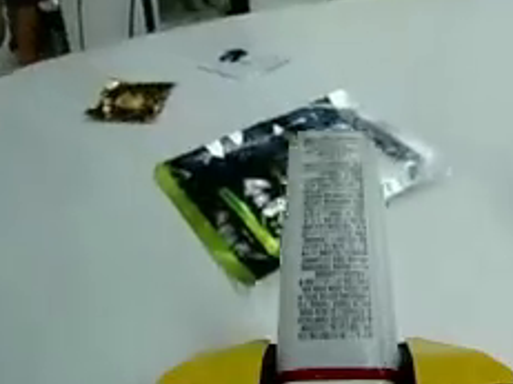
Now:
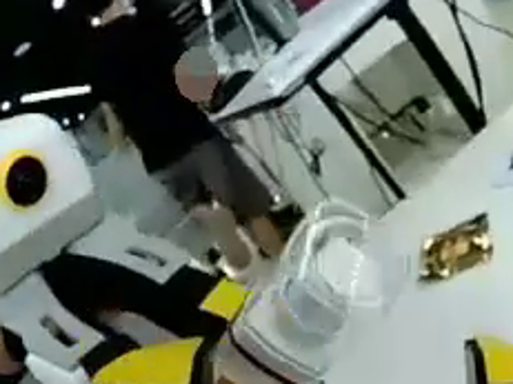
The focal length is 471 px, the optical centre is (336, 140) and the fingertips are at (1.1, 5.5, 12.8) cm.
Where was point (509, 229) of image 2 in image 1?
[183, 108]
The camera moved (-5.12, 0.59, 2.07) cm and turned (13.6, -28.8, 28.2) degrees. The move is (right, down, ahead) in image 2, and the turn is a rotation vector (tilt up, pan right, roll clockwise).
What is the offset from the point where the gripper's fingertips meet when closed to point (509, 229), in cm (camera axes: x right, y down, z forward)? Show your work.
Same point in image 1: (183, 108)
Lens distortion: too large to triangulate
Depth by eye ≈ 33.1 cm
Right of the camera ≈ 12.9 cm
Down from the camera ≈ 6.7 cm
Offset = (right, down, depth) − fingertips = (12.9, 6.7, 33.1) − (1.1, 5.5, 12.8) = (11.8, 1.2, 20.3) cm
Between the fingers? no
